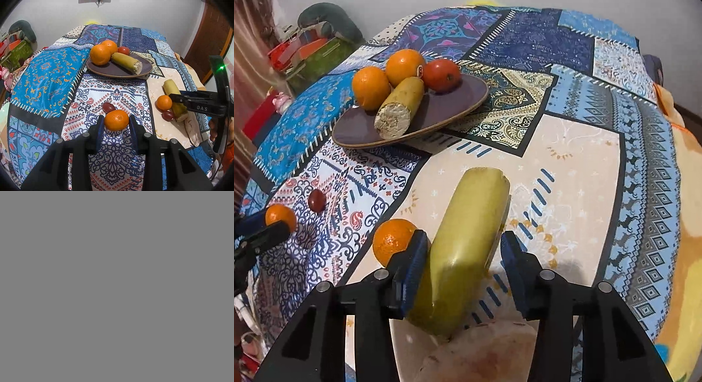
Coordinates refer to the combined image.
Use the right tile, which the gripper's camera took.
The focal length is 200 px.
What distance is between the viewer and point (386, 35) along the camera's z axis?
13.87 inches

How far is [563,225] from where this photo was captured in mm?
133

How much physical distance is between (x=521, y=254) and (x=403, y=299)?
5.8 centimetres

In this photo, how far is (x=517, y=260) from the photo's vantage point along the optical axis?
3.48 inches

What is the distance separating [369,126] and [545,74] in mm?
254

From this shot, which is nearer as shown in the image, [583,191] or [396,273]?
[396,273]

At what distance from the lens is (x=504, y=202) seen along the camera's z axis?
5.08 inches

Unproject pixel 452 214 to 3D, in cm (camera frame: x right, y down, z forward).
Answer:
(-0.9, 1.4, 11.9)

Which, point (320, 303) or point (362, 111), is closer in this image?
point (320, 303)

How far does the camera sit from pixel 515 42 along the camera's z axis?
0.970ft

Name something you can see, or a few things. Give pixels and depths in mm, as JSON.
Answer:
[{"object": "pale blurred root", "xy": [481, 360], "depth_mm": 85}]

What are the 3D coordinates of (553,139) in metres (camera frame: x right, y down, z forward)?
(0.081, -0.048, 0.173)

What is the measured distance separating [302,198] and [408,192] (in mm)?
150

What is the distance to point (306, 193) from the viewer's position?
7.39 inches

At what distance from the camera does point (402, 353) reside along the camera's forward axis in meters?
0.098

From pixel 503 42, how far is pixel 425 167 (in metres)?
0.308

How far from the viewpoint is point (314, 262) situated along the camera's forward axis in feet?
0.444

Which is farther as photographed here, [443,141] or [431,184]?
[443,141]
